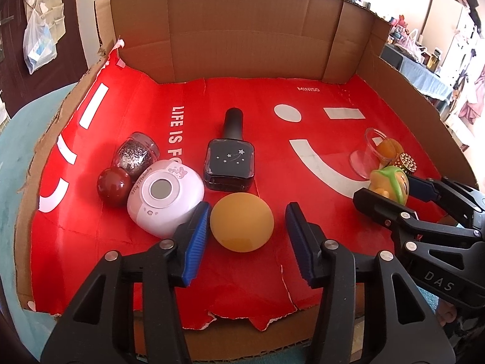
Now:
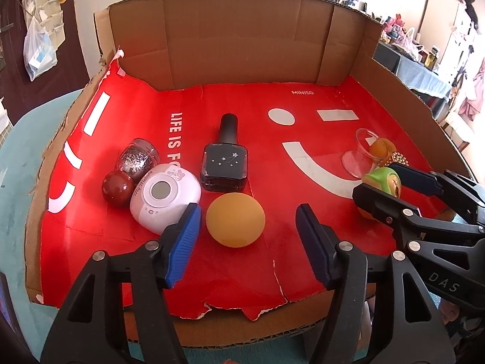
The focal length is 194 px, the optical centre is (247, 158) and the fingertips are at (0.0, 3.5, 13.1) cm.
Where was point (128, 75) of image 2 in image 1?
[128, 66]
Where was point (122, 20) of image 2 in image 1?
[124, 8]
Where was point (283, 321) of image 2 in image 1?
[294, 331]
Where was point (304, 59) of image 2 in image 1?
[311, 56]
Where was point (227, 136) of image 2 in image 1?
[232, 131]
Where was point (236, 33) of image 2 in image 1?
[242, 26]
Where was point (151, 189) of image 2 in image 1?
[150, 187]
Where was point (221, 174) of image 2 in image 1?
[226, 172]
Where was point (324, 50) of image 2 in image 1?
[331, 47]
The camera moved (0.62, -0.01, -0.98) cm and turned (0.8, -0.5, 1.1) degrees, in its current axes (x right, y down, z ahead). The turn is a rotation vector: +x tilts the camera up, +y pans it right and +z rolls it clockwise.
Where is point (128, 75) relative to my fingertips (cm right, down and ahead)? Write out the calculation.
In image 1: (128, 66)
Lens distortion: too large to triangulate
Depth ≈ 19.8 cm
Right of the camera ≈ -15.3 cm
Down from the camera ≈ -10.6 cm
From the fingertips = (right, down, depth) - fingertips = (-15.3, -10.6, 19.8) - (0.0, 3.5, 13.1) = (-15.3, -14.1, 6.7) cm
Between the fingers? no
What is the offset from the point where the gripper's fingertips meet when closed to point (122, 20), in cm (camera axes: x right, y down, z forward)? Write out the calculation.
In image 1: (124, 8)
Lens distortion: too large to triangulate
Depth ≈ 14.6 cm
Right of the camera ≈ -14.6 cm
Down from the camera ≈ -16.1 cm
From the fingertips = (right, down, depth) - fingertips = (-14.6, -16.1, 14.6) - (0.0, 3.5, 13.1) = (-14.6, -19.6, 1.5) cm
Between the fingers? no
